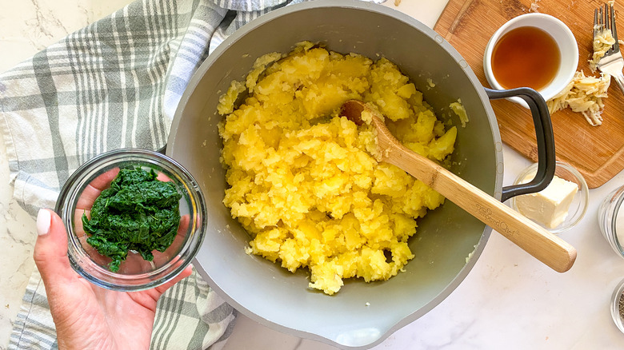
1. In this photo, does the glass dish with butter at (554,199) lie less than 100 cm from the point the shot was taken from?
yes
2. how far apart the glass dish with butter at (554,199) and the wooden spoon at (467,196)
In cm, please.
10.6 cm
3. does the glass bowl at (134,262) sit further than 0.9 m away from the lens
no
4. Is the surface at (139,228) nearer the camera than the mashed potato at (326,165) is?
yes
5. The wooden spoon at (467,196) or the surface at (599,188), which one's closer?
the wooden spoon at (467,196)
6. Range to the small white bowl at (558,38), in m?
0.598 m
